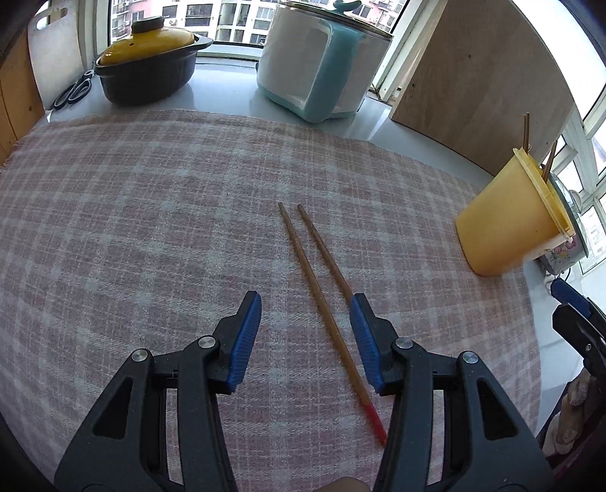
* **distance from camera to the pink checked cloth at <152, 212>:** 16 cm
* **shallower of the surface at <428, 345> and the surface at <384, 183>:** the surface at <428, 345>
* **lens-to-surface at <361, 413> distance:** 13 cm
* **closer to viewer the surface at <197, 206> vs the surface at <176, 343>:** the surface at <176, 343>
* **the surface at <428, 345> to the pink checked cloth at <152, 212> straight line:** 26 cm
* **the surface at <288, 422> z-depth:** 12 cm
